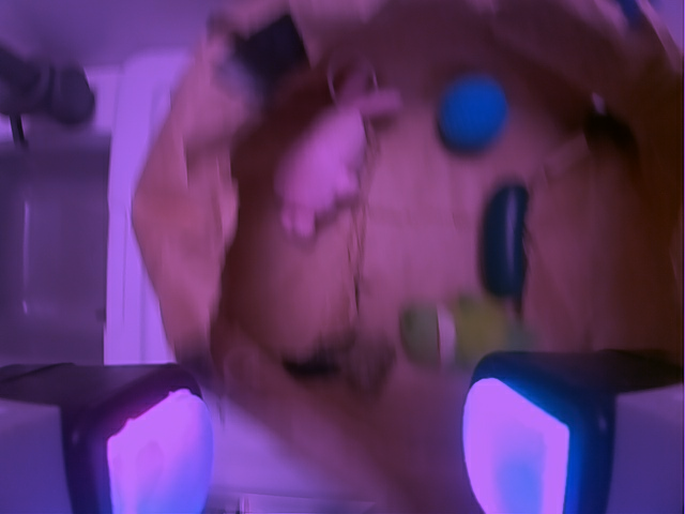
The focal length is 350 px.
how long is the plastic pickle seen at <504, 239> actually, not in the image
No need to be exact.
0.07 meters.
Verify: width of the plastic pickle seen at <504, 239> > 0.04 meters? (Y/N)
N.
